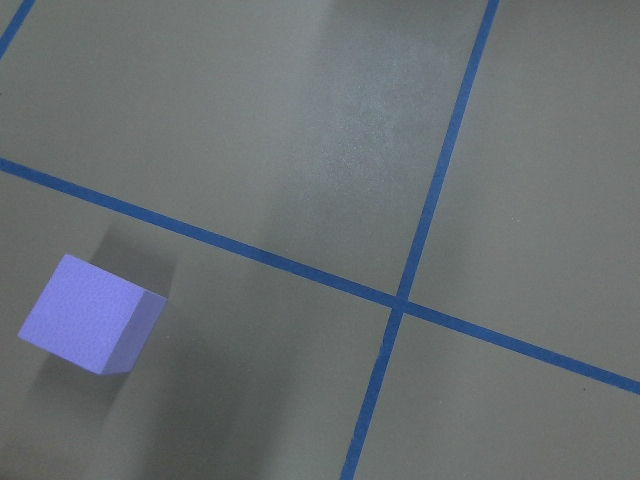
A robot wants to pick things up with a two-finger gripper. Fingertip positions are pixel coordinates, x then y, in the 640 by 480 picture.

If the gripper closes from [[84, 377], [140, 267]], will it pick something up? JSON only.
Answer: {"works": true}

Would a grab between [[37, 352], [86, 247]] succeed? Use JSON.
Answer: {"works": true}

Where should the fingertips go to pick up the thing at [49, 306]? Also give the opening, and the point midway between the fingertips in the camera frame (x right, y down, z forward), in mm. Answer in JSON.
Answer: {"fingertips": [[76, 371], [130, 265]], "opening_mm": 82, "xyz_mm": [-157, 57, 335]}

